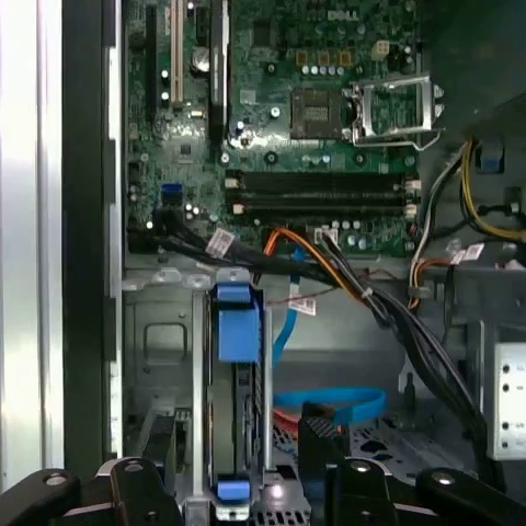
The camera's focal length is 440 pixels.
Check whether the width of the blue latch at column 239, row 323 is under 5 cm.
Yes
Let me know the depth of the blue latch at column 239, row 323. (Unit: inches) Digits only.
8.8
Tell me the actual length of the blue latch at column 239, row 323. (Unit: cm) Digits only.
4.0
